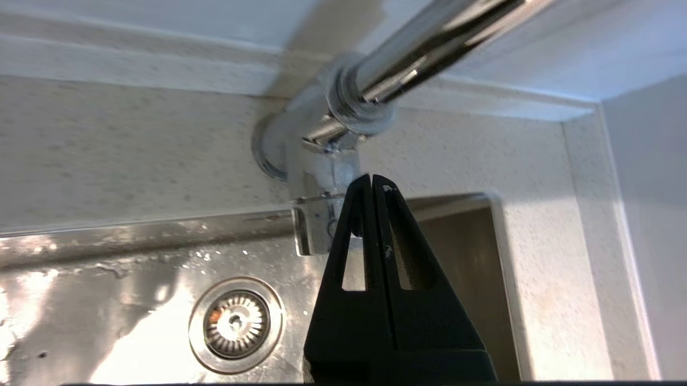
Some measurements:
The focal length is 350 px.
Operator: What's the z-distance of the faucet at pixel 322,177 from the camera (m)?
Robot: 0.168m
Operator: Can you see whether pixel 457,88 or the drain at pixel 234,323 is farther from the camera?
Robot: the drain at pixel 234,323
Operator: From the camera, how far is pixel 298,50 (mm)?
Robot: 230mm
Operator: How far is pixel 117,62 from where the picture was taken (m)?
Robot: 0.197m
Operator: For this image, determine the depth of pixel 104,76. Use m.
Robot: 0.207m
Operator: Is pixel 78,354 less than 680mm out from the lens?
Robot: yes
